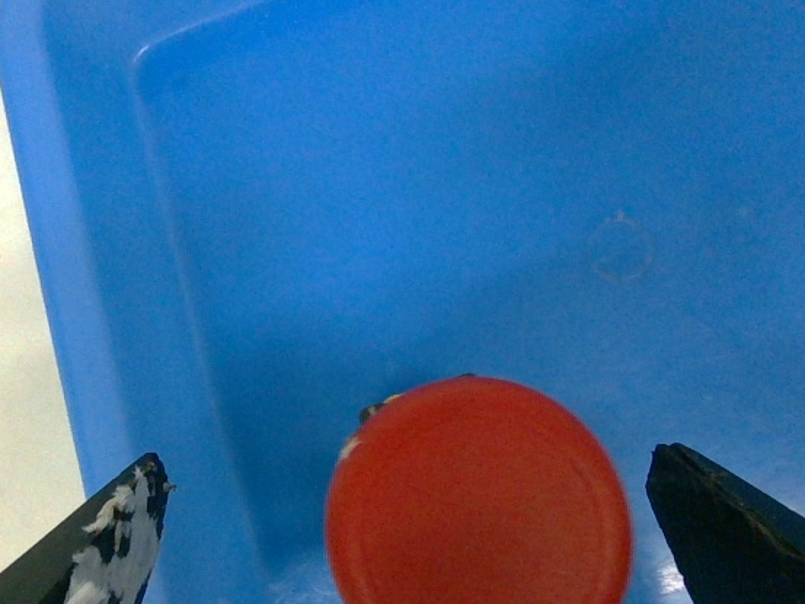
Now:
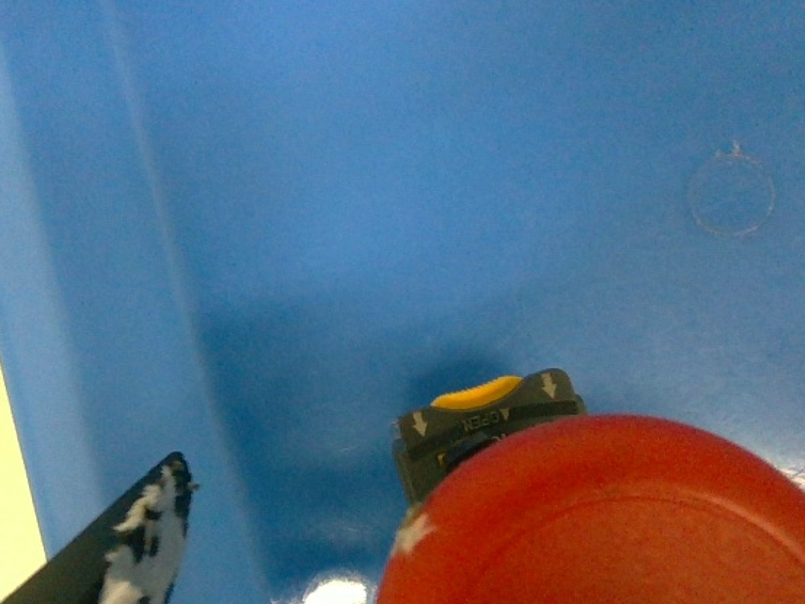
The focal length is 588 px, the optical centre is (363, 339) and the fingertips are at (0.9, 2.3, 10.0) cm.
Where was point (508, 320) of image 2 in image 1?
[454, 348]
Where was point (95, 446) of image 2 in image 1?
[135, 451]
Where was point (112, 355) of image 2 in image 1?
[145, 383]
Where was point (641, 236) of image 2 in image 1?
[554, 282]
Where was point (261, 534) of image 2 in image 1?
[261, 529]
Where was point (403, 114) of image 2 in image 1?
[371, 195]
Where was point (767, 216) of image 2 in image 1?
[647, 265]
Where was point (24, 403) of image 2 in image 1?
[82, 416]
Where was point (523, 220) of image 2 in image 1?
[463, 271]
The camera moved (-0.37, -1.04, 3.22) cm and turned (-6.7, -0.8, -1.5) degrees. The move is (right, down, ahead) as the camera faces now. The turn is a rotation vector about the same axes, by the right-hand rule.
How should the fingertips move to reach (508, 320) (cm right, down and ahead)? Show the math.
In image 1: (454, 348)
Lens distortion: small
Corrected for the turn = (454, 348) rotated by (6.7, 0.8, 1.5) degrees = (464, 281)
Disparity in x = 464 − 508 = -44 px
Pixels from centre = 464 − 363 = 101 px
Depth = (focal length × move right − pixels from centre × move ahead) ÷ disparity = (588 × (-0.37) − 101 × 3.22) ÷ (-44) = (-217.56 − 325.22) ÷ (-44) = -542.78 ÷ (-44) = 12.3 cm
Right of the camera = (x − centre x) × depth ÷ focal length = (508 − 363) × 12.3 ÷ 588 = 3.0 cm
Down from the camera = (y − centre y) × depth ÷ focal length = (320 − 339) × 12.3 ÷ 588 = -0.4 cm
From the fingertips = (right, down, depth) − fingertips = (3.0, -0.4, 12.3) − (0.9, 2.3, 10.0) = (2.1, -2.7, 2.3) cm
Would closing now pinch that exact spot? no
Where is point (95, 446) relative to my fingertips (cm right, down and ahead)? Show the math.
In image 1: (135, 451)
Lens distortion: small
Corrected for the turn = (135, 451) rotated by (6.7, 0.8, 1.5) degrees = (146, 375)
Disparity in y = 375 − 446 = -71 px
Pixels from centre = 375 − 339 = 36 px
Depth = (focal length × move down − pixels from centre × move ahead) ÷ disparity = (588 × (-1.04) − 36 × 3.22) ÷ (-71) = (-611.52 − 115.92) ÷ (-71) = -727.44 ÷ (-71) = 10.2 cm
Right of the camera = (x − centre x) × depth ÷ focal length = (95 − 363) × 10.2 ÷ 588 = -4.6 cm
Down from the camera = (y − centre y) × depth ÷ focal length = (446 − 339) × 10.2 ÷ 588 = 1.9 cm
From the fingertips = (right, down, depth) − fingertips = (-4.6, 1.9, 10.2) − (0.9, 2.3, 10.0) = (-5.5, -0.4, 0.2) cm
Would closing now pinch that exact spot? no
